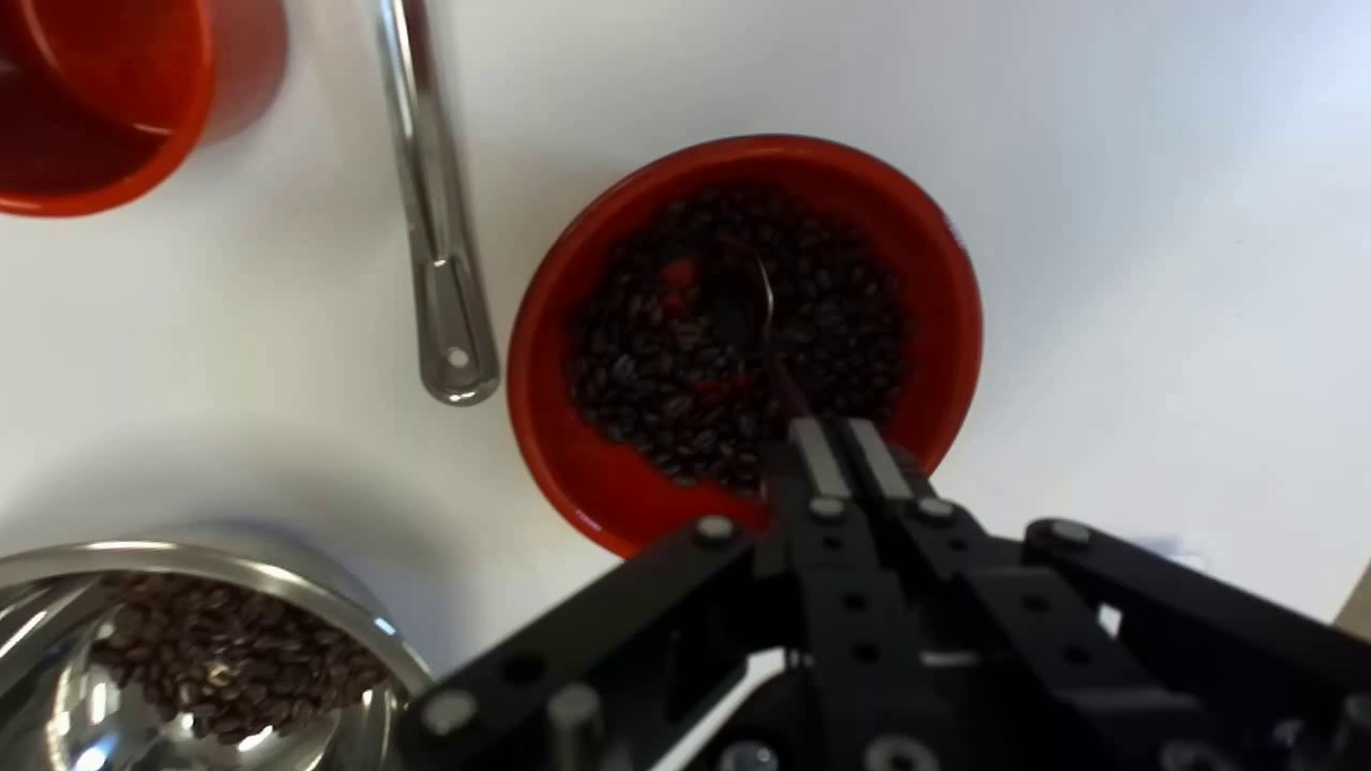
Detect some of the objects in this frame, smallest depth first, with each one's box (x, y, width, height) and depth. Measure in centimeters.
- red cup: [0, 0, 287, 216], 25.1 cm
- metal utensil handle: [379, 0, 120, 406], 30.1 cm
- stainless steel bowl: [0, 526, 432, 245], 30.7 cm
- coffee bean: [112, 604, 35, 25], 32.2 cm

